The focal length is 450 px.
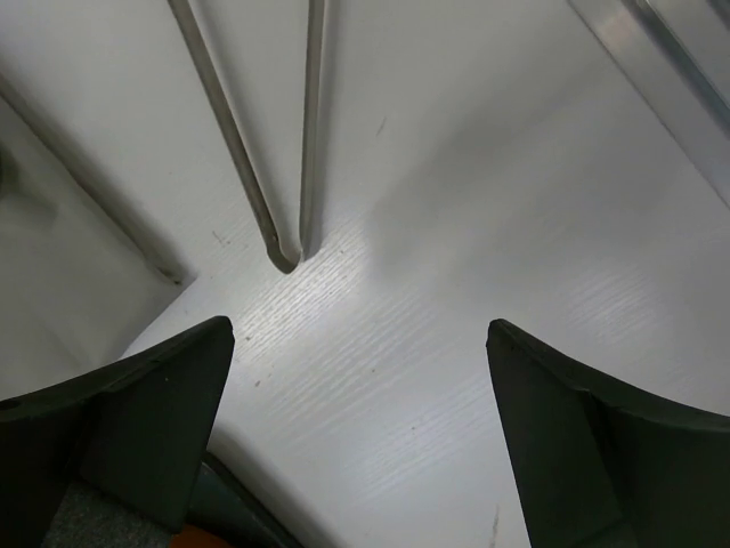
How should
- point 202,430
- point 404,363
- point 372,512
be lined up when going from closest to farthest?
point 202,430
point 404,363
point 372,512

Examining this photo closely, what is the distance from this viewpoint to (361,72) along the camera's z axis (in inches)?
9.69

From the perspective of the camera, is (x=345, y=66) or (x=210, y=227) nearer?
(x=345, y=66)

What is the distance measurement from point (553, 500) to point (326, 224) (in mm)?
200

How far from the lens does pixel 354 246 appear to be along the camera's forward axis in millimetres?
267

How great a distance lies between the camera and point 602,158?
0.776 feet

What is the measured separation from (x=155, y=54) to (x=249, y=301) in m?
0.157

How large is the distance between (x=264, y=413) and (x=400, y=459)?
0.096 m

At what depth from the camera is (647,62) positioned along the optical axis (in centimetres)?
22.5

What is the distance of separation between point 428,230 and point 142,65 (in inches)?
7.71

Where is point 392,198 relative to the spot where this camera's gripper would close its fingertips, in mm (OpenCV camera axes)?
(16, -61, 108)

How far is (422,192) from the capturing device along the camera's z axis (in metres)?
0.254

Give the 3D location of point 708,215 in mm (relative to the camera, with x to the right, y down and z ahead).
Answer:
(177, -29, 234)

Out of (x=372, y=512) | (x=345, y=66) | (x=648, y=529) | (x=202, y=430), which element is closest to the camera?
(x=648, y=529)

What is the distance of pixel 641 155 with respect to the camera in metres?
0.233

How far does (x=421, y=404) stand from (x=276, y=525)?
0.448ft

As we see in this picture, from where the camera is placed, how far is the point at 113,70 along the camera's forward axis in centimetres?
26.7

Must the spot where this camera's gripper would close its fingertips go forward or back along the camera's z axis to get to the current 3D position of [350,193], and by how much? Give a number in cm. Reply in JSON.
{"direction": "forward", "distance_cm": 11.2}

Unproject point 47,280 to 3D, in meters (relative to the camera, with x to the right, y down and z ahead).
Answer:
(-0.216, 0.006, 0.292)

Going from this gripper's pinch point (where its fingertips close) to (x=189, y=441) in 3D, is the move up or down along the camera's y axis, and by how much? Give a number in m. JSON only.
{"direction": "down", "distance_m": 0.026}

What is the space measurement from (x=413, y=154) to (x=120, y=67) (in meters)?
0.184

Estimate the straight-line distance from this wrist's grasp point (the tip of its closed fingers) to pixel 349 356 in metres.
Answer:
0.137

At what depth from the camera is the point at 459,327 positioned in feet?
0.876

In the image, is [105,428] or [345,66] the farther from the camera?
[345,66]

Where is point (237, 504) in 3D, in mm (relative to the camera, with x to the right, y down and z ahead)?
(-98, 166, 316)

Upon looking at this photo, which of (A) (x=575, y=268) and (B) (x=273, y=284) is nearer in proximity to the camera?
(A) (x=575, y=268)

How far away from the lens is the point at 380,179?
0.257 m
